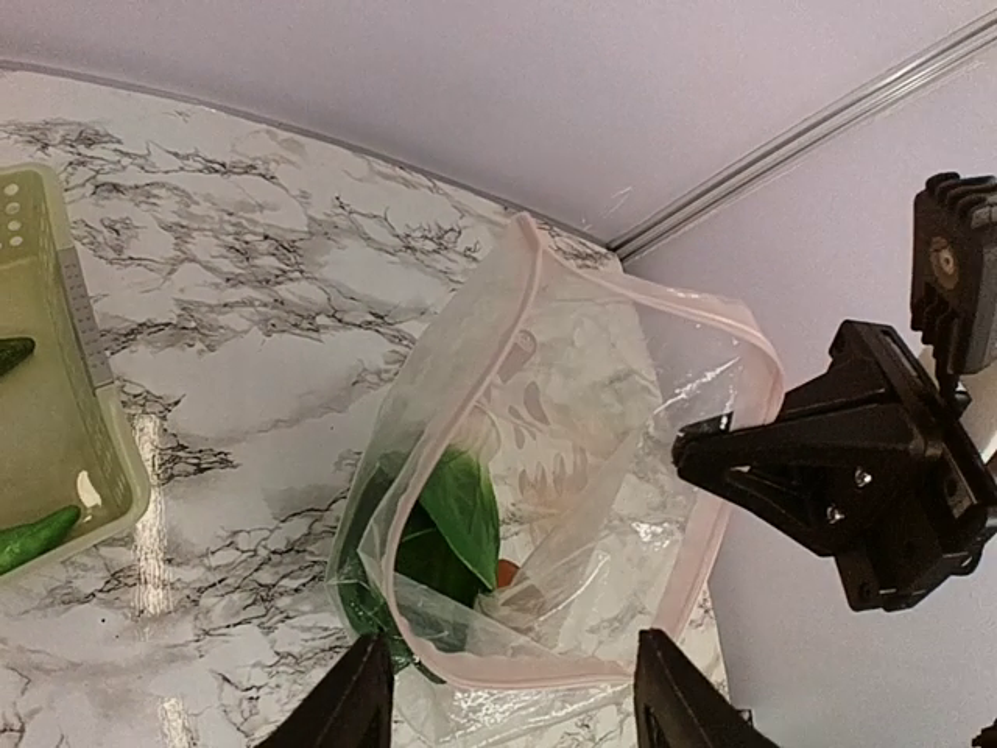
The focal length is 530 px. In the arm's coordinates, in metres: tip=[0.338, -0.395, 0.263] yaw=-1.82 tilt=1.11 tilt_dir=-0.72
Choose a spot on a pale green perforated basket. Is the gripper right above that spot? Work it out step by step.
Pale green perforated basket: pixel (64, 424)
Going straight down, the gripper lands at: (227, 629)
Gap right in the picture ~ -0.125 m
Gap up in the picture ~ 0.096 m
Picture right, in the arm's axes = (cos(yaw), sin(yaw)) = (cos(-1.82), sin(-1.82)) = (-0.247, -0.969)
Picture up, in the arm's axes = (-sin(yaw), cos(yaw)) = (0.969, -0.247)
Move = gap right * picture right + gap up * picture up = -0.125 * (-0.247, -0.969) + 0.096 * (0.969, -0.247) = (0.124, 0.097) m
New position = tip + move = (0.338, -0.395) + (0.124, 0.097) = (0.462, -0.298) m
Length of the move = sqrt(0.124**2 + 0.097**2) = 0.157 m
Lined up (within 0.02 m)? 0.157 >= 0.02, so no
